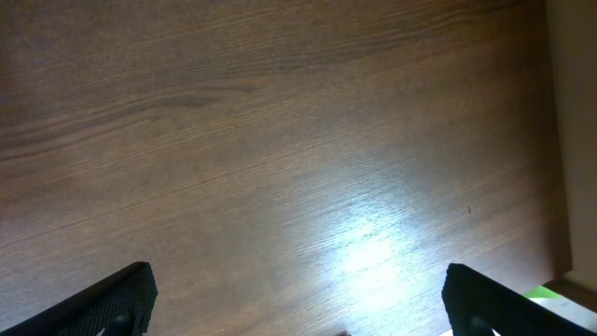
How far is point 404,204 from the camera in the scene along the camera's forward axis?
367 mm

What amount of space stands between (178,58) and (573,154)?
50.6cm

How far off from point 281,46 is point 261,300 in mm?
278

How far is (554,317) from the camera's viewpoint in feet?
0.20

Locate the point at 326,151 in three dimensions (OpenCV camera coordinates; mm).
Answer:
(33, -17, 335)

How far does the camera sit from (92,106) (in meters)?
0.28

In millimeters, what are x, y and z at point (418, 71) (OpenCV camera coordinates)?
(141, -110, 346)

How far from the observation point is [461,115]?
36.7 centimetres

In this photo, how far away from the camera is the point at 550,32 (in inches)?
15.02

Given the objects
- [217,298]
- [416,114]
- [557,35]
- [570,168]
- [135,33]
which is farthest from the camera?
[570,168]

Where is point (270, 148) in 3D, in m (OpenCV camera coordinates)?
(-0.026, -0.019, 0.322)

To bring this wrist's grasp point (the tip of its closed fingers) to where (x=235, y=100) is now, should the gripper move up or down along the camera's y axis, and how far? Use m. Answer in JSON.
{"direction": "up", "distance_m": 0.102}

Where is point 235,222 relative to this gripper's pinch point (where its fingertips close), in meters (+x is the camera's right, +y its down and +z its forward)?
(-0.064, 0.025, 0.230)

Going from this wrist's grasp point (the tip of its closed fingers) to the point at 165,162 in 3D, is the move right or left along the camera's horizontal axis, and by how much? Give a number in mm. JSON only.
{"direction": "left", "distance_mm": 130}

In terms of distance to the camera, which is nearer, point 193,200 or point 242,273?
point 193,200

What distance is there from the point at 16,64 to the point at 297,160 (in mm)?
268

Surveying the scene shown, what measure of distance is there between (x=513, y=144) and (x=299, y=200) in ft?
0.96

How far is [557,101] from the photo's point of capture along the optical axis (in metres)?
0.40

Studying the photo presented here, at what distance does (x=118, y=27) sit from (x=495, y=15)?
414mm

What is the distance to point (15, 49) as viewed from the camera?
0.26 meters

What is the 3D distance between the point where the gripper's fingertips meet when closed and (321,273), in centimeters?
27.8

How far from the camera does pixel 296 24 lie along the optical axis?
309 mm

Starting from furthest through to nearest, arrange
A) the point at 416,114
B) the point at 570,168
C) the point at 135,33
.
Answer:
the point at 570,168 > the point at 416,114 > the point at 135,33

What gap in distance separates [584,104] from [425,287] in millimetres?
303

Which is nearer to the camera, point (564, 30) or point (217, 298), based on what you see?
point (217, 298)

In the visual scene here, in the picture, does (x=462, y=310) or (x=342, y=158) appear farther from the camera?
(x=342, y=158)

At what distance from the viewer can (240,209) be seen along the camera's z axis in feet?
1.06
